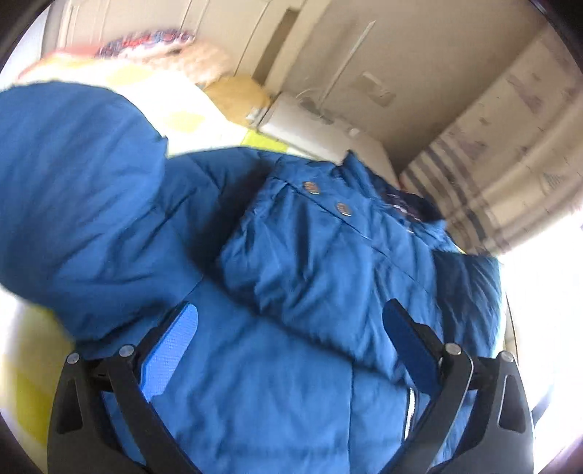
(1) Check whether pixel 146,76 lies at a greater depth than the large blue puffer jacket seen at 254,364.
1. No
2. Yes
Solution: 2. Yes
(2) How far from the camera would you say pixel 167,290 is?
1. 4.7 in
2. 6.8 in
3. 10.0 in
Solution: 1. 4.7 in
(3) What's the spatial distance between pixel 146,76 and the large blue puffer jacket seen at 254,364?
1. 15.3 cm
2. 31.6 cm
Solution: 2. 31.6 cm
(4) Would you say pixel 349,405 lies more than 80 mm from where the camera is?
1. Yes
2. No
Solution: 1. Yes
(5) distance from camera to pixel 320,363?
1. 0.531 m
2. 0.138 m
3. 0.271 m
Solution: 2. 0.138 m
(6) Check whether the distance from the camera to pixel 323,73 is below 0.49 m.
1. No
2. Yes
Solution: 1. No
